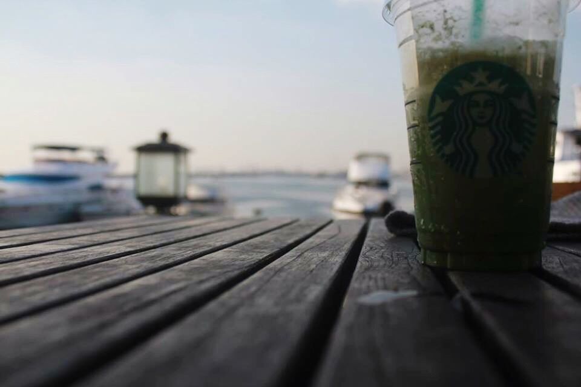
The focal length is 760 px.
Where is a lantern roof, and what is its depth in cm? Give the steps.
Location: (163, 146)
Opposite edges: (135, 147), (189, 149)
Span in the image = √((189 − 135)² + (149 − 147)²) = 54 px
Real span ≈ 28.1 cm
Distance = focal length × real span ÷ span in the image = 760 × 28.1 ÷ 54 = 395.5 cm
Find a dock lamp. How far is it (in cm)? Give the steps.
Location: (161, 174)
Opposite edges: (160, 212), (163, 131)
Span in the image = √((163 − 160)² + (212 − 131)²) = 81 px
Real span ≈ 41.9 cm
Distance = focal length × real span ÷ span in the image = 760 × 41.9 ÷ 81 = 393.1 cm
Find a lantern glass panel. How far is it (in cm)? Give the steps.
Location: (157, 175)
Opposite edges: (155, 196), (158, 152)
Span in the image = √((158 − 155)² + (196 − 152)²) = 44 px
Real span ≈ 22.5 cm
Distance = focal length × real span ÷ span in the image = 760 × 22.5 ÷ 44 = 388.6 cm
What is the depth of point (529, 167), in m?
1.84
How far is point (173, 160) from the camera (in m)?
3.95
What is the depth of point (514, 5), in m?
1.83
